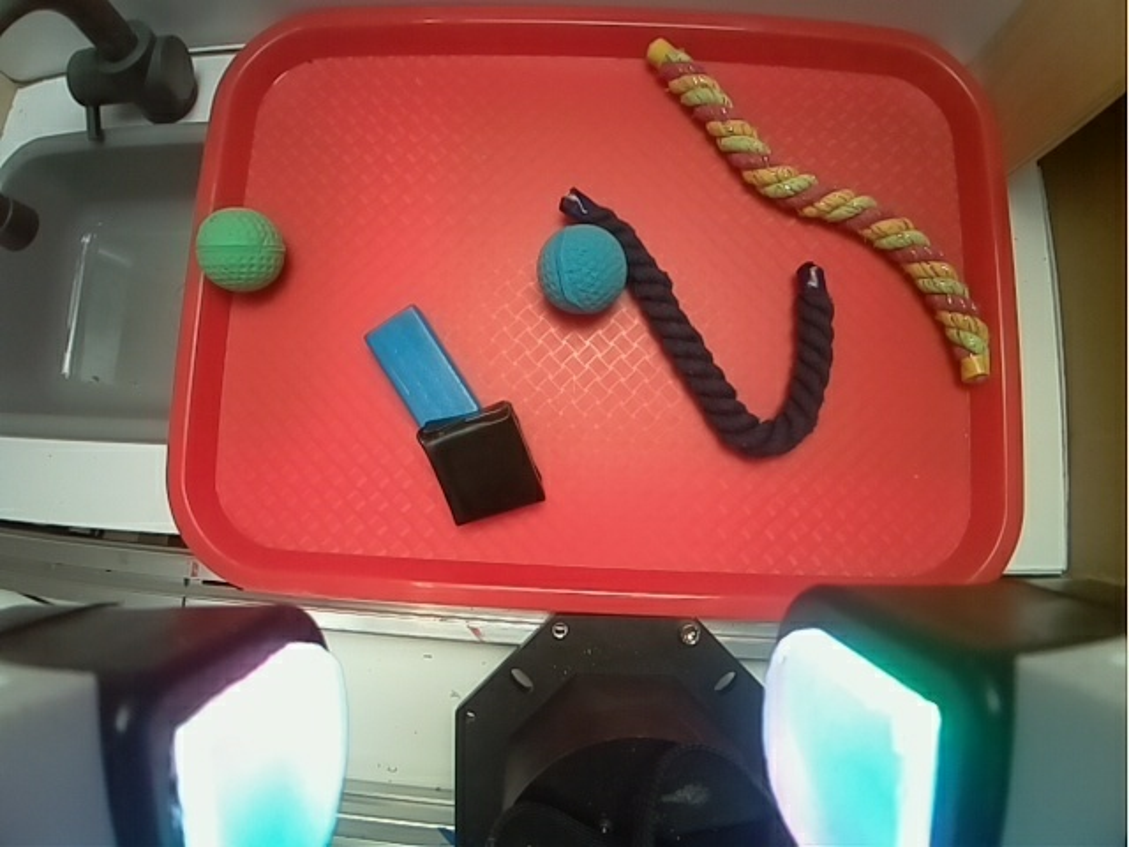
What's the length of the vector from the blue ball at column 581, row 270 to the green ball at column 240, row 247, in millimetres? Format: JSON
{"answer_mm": 166}
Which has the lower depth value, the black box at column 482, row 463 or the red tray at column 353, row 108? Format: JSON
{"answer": "black box"}
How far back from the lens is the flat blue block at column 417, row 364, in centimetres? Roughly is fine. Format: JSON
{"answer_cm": 28}
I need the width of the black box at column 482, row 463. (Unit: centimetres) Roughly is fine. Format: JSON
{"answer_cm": 4}
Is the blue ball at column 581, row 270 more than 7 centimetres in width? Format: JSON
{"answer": false}
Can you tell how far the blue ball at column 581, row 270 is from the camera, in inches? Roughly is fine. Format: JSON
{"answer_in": 10}
